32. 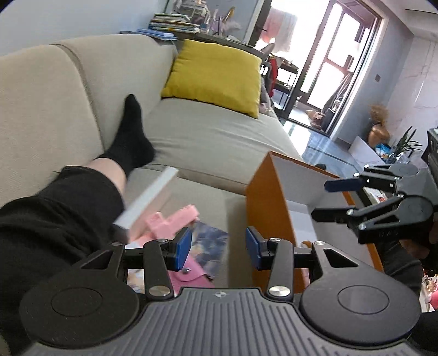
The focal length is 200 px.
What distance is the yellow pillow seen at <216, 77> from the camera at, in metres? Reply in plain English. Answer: That's 0.812 metres.
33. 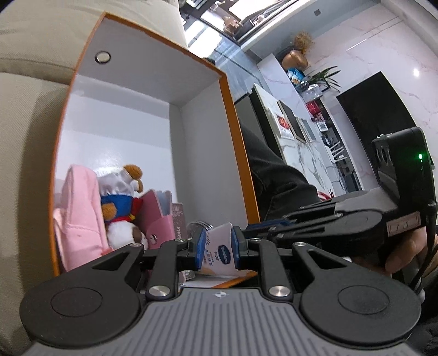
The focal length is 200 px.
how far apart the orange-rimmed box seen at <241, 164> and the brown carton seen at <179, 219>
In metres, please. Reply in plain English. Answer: Straight line: 0.100 metres.
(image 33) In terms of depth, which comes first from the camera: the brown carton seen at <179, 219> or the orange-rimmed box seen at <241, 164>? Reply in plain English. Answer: Closer: the brown carton
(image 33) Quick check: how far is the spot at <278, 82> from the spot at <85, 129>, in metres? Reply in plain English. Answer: About 2.331 metres, straight-line.
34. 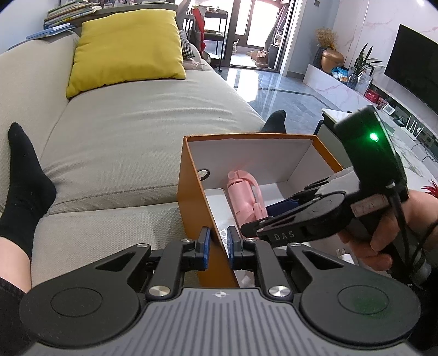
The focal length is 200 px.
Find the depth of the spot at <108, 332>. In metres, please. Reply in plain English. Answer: Depth: 0.041 metres.
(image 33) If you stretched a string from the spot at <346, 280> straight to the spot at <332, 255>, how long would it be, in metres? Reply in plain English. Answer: ~0.022 metres
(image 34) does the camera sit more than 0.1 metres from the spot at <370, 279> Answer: nope
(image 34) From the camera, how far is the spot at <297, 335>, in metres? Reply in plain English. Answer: 0.043 metres from the camera.
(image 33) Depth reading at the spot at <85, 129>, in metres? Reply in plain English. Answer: Estimated at 0.206 metres.
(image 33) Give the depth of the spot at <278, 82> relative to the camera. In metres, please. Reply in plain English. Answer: 2.082 metres.
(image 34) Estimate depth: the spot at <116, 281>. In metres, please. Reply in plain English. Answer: Its depth is about 0.063 metres.
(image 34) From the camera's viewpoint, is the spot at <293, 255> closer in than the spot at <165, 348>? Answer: nope
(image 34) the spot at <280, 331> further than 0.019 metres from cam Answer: yep
